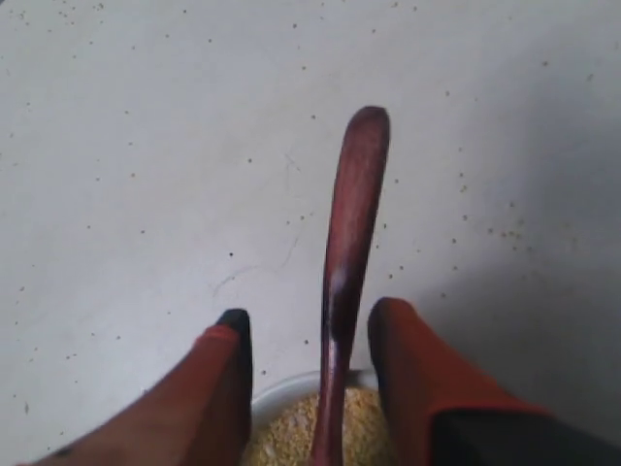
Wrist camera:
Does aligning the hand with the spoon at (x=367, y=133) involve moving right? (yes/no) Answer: yes
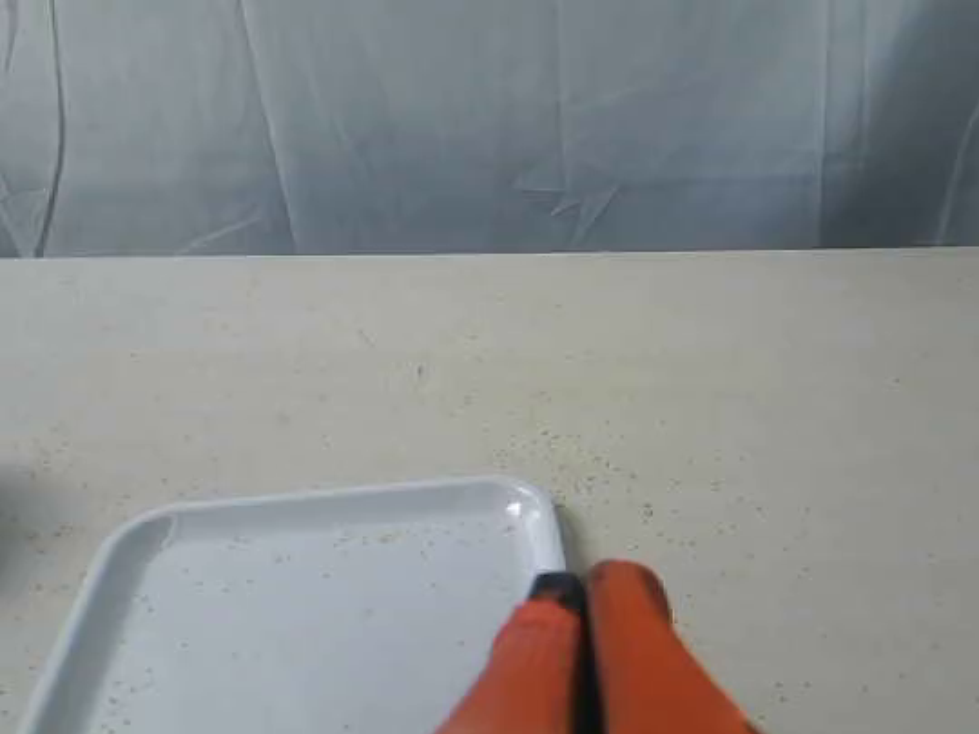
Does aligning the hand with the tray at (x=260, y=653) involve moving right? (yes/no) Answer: no
